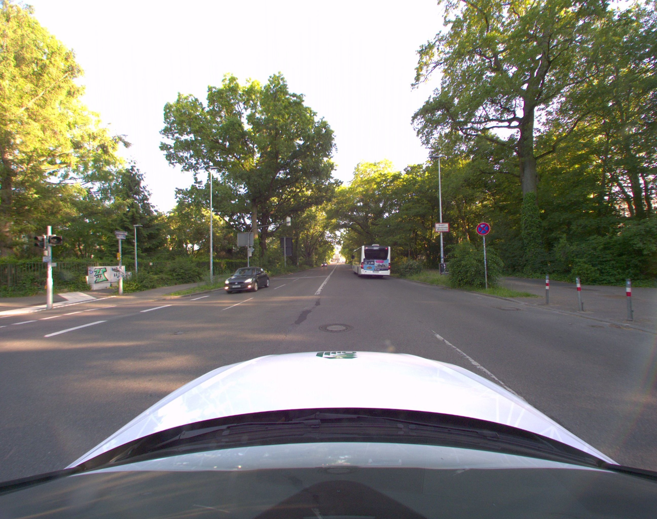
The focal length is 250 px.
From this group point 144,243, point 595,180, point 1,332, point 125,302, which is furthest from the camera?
point 144,243

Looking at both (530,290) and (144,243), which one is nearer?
(530,290)

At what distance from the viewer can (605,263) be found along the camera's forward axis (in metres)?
12.3

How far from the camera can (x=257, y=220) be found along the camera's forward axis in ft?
102

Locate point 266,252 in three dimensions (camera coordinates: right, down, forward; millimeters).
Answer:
(-8309, -667, 30612)

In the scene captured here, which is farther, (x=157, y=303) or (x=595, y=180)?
(x=595, y=180)

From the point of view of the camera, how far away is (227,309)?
27.9ft

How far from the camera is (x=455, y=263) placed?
13172mm

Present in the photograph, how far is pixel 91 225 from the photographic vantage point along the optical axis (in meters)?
24.1

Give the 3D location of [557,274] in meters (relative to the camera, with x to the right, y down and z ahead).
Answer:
(13.58, 1.00, 14.90)

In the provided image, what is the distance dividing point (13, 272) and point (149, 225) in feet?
36.4

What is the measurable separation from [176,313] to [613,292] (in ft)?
54.3

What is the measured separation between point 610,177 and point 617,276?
868cm

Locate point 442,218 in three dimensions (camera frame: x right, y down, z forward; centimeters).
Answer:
(1716, -607, 3852)

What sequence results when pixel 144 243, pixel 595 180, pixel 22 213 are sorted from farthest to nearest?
pixel 144 243
pixel 22 213
pixel 595 180

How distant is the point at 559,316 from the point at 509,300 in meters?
2.77

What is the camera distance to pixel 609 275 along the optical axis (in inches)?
479

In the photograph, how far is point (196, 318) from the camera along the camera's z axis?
23.9ft

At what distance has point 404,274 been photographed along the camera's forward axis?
2169 centimetres

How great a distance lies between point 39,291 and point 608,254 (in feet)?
99.9

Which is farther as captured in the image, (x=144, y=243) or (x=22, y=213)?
(x=144, y=243)

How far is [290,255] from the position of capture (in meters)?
40.9

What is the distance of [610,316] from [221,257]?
43.0 metres
